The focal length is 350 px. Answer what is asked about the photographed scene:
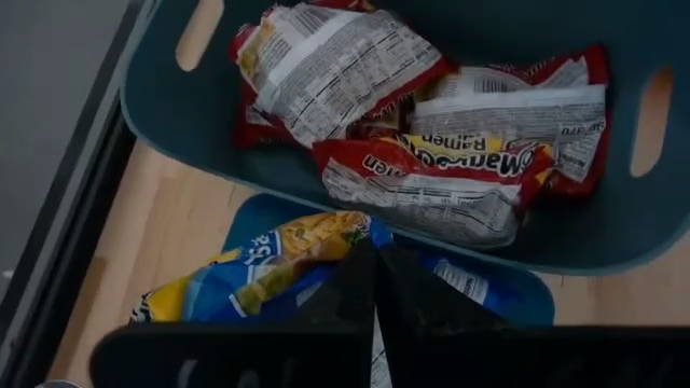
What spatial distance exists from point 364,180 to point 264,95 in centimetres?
8.9

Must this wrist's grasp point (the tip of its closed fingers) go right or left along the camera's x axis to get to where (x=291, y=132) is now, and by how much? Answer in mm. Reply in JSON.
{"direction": "left", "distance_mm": 45}

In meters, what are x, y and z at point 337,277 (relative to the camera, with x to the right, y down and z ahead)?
(-0.002, 0.018, 0.077)

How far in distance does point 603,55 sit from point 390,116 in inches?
5.27

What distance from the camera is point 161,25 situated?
0.20m

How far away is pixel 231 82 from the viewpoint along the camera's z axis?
0.843 feet

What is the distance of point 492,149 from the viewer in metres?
0.16

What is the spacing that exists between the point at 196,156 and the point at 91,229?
0.15m

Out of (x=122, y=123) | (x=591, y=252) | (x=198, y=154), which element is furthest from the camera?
(x=122, y=123)

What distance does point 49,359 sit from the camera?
0.859ft

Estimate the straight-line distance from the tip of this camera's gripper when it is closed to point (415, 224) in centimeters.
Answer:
7.6

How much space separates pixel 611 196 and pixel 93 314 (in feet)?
1.17

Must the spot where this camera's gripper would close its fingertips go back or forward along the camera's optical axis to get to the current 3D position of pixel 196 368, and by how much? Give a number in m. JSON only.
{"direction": "back", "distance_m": 0.075}

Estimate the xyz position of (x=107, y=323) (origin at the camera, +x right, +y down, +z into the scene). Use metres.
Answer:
(-0.181, 0.095, 0.260)

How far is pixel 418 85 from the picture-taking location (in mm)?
229

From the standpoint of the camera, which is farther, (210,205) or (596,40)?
(210,205)

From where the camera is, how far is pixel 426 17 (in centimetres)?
26.0

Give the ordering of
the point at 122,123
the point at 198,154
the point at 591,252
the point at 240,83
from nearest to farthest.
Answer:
1. the point at 591,252
2. the point at 198,154
3. the point at 240,83
4. the point at 122,123

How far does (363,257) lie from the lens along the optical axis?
9.0cm

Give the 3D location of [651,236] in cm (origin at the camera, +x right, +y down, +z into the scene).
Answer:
(11.7, 1.5, 13.3)

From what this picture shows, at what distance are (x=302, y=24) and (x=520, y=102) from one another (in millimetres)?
141

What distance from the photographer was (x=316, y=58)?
0.655 feet

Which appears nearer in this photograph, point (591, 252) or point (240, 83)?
point (591, 252)

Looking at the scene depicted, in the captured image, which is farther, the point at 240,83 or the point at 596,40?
the point at 240,83

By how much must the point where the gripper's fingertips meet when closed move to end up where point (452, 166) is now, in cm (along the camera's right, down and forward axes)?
(4.1, -3.4, 6.0)

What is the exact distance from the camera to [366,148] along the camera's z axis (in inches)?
6.70
